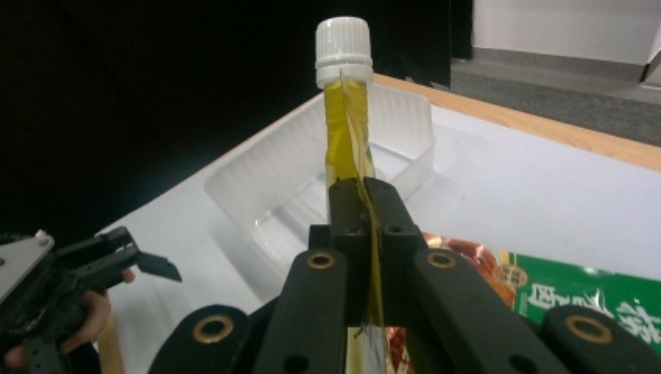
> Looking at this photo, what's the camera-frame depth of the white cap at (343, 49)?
12.7 centimetres
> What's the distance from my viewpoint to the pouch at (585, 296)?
25.2 centimetres
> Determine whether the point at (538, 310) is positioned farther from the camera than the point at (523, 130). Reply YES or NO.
NO
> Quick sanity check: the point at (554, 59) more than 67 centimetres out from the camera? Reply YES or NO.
YES
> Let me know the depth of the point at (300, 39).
140.5 centimetres
